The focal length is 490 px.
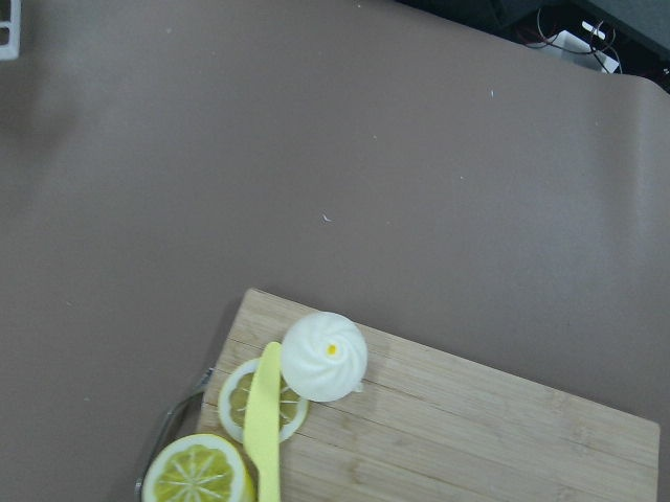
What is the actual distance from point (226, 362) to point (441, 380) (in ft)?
0.504

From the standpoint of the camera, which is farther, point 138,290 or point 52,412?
point 138,290

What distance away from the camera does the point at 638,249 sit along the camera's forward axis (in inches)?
17.23

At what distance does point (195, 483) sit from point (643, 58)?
0.597 metres

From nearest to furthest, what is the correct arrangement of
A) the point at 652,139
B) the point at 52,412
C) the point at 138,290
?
the point at 52,412 < the point at 138,290 < the point at 652,139

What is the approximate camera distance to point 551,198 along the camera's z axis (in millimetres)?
443

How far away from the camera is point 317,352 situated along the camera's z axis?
0.307m

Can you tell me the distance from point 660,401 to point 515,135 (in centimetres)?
25.8

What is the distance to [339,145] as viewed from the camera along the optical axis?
42.8 centimetres

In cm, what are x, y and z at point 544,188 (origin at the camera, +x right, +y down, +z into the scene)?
(19.2, -6.0, 44.6)

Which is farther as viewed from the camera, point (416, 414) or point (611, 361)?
point (611, 361)

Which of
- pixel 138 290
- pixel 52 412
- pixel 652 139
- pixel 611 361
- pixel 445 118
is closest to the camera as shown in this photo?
pixel 52 412

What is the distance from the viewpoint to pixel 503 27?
20.48 inches

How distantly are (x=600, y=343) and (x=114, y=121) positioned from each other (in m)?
0.441

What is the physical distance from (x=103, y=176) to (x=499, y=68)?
1.260 ft

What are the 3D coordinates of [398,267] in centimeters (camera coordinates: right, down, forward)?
(5.1, 1.1, 39.6)

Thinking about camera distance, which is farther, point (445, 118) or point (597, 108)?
point (597, 108)

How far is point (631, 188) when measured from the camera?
46.1cm

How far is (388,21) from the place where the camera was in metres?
0.488

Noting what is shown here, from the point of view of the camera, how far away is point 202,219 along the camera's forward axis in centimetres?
38.5

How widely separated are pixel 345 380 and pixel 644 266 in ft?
0.993

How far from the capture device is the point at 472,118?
0.461 metres

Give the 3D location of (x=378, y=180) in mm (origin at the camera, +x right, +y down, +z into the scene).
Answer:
(37, -64, 422)
